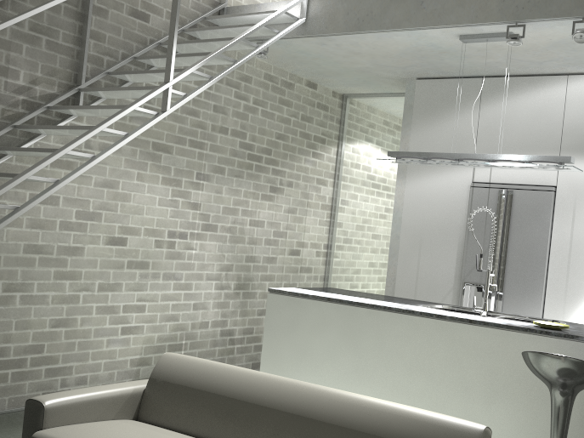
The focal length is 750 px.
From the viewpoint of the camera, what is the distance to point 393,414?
10.5 feet

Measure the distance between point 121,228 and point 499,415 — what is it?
3121mm

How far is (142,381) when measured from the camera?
158 inches

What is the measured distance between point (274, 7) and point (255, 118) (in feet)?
3.88

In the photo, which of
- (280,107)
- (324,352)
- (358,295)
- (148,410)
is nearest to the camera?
(148,410)

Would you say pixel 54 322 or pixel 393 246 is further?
pixel 393 246

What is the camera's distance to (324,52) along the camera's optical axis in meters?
6.60

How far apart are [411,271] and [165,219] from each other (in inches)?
92.9

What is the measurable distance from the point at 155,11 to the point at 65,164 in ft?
4.88

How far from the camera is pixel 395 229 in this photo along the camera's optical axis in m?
7.19

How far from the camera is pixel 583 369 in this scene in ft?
12.3

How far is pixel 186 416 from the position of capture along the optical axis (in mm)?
3715

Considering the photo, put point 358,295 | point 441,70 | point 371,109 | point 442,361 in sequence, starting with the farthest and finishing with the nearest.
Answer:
point 371,109 > point 441,70 > point 358,295 > point 442,361

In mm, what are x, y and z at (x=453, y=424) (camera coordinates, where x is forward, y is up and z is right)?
(3055, -845, 663)

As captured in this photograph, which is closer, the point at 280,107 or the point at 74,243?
the point at 74,243

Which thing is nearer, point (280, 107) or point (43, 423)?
point (43, 423)

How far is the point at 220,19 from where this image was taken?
634 centimetres

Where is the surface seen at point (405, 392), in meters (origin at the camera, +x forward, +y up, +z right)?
(4.95, -1.15, 0.75)

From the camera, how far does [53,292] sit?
213 inches

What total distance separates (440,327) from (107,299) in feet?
8.44

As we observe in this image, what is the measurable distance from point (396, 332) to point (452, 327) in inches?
15.9

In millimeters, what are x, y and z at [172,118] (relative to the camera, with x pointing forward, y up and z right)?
(6253, 823, -983)

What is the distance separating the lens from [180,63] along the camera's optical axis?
5737 mm
